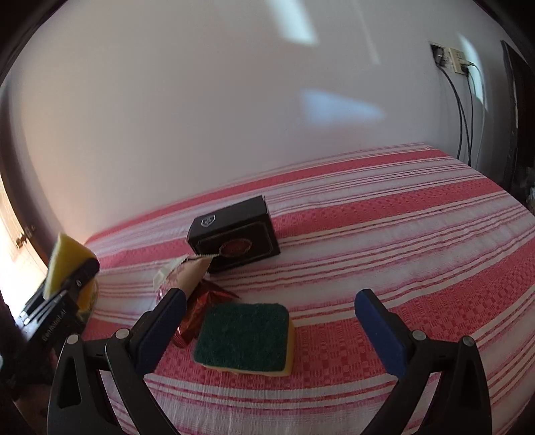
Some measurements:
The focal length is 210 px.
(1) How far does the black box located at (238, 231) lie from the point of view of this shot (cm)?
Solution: Depth: 20.5 cm.
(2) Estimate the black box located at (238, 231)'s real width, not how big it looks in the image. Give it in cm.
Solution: roughly 8.8 cm
